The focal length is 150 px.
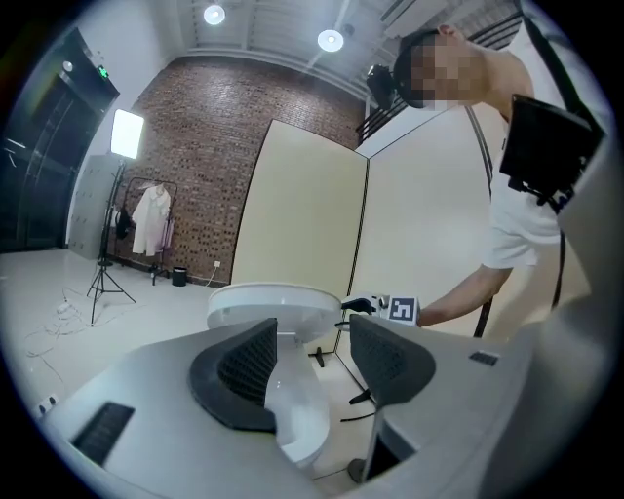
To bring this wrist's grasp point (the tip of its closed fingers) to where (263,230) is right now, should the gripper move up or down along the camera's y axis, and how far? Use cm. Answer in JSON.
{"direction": "up", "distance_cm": 16.0}

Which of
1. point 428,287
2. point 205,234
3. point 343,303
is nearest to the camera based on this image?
point 343,303

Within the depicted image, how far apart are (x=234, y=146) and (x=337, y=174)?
2173 millimetres

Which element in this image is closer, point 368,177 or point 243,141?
point 368,177

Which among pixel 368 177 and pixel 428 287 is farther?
pixel 368 177

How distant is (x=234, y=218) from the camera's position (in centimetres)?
214.1

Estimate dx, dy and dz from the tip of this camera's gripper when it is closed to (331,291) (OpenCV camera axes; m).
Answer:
(0.130, 0.292, 0.995)

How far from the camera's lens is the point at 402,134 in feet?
4.918

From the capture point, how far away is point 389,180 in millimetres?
914

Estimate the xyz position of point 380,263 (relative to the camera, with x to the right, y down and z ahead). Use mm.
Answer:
(426, 105, 894)

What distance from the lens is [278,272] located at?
95.4cm

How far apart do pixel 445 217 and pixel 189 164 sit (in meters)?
3.214

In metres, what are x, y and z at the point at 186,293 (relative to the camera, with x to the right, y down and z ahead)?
(-1.684, 0.618, 1.543)

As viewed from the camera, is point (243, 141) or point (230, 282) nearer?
point (230, 282)

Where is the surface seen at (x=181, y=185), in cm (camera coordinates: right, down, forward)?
(-214.5, -100.1, 180.8)

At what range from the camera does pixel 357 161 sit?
1.136m

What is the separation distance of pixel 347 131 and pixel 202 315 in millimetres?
4144

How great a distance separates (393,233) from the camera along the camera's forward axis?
836 mm

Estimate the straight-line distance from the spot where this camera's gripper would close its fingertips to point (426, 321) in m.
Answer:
0.384

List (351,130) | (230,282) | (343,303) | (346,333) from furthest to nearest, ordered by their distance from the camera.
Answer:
1. (351,130)
2. (346,333)
3. (230,282)
4. (343,303)

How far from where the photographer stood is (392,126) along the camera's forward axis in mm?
1662

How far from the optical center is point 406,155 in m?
0.783

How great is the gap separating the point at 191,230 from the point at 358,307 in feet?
8.514

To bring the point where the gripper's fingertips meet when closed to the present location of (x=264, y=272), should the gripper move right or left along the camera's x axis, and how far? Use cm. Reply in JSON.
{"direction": "left", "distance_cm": 32.9}

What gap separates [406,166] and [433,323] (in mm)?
906

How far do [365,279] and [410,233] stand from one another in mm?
450

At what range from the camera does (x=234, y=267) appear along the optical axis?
33.63 inches
